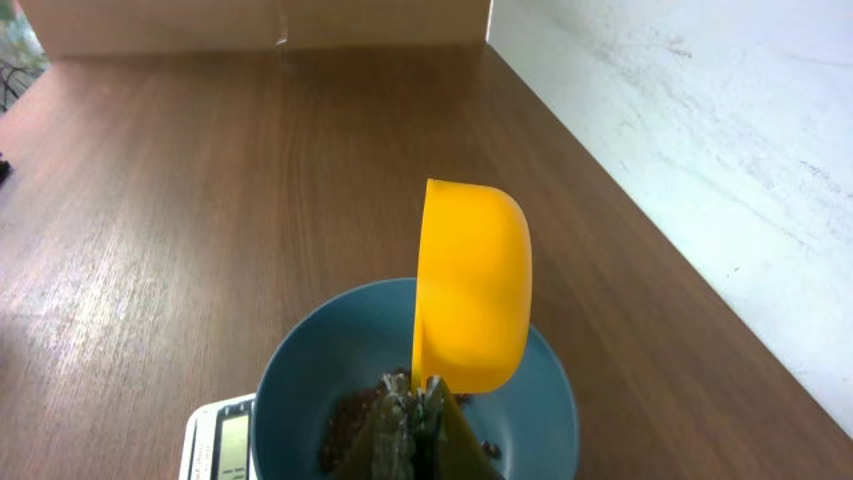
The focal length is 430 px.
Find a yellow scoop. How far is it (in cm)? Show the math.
Location: (475, 271)
Endpoints: (418, 284), (529, 292)
Size in the image = √((529 − 418)² + (292 − 284)²) = 111 px
Real size ≈ 3.0 cm
Depth = focal length × real size ÷ size in the image = 430 × 3.0 ÷ 111 = 11.6 cm
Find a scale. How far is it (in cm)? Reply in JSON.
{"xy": [217, 452], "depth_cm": 28.3}
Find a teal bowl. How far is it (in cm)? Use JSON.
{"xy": [348, 344], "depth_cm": 28.9}
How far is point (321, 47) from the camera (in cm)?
85.3
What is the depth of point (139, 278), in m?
0.407
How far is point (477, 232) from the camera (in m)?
0.114
